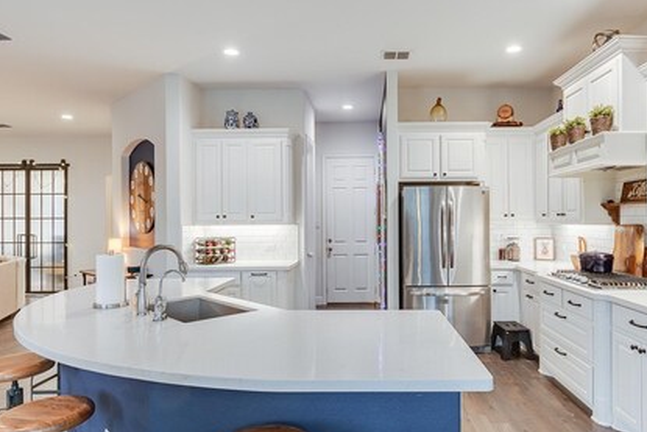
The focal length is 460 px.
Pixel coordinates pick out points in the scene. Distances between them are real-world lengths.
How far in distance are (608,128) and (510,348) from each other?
2.32 metres

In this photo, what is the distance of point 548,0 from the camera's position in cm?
300

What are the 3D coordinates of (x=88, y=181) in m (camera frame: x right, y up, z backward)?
(-4.18, 0.63, -8.71)

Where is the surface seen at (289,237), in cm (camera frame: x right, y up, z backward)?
(-38, -25, -551)

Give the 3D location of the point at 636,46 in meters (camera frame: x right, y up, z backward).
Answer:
(2.18, 1.18, -3.02)

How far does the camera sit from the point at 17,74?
4.86 m

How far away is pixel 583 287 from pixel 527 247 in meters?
2.02

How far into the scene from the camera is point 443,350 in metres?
1.73

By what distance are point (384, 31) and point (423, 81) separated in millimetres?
1567

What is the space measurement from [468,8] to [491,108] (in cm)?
238

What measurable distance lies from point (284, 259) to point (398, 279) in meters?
1.38

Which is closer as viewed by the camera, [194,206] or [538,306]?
[538,306]

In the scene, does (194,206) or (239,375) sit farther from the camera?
(194,206)

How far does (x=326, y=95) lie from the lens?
573 centimetres

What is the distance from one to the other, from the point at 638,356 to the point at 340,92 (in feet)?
13.4

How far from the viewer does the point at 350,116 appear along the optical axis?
689 cm

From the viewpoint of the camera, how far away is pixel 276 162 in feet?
16.9

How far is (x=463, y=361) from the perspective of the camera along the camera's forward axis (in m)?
1.60

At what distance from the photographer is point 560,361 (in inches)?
141

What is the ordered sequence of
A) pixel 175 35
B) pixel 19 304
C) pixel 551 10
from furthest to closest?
pixel 19 304 > pixel 175 35 > pixel 551 10

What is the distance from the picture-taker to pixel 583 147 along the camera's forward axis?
3.39 m

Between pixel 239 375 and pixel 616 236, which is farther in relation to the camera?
pixel 616 236

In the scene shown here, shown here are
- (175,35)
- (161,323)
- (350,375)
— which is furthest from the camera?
(175,35)
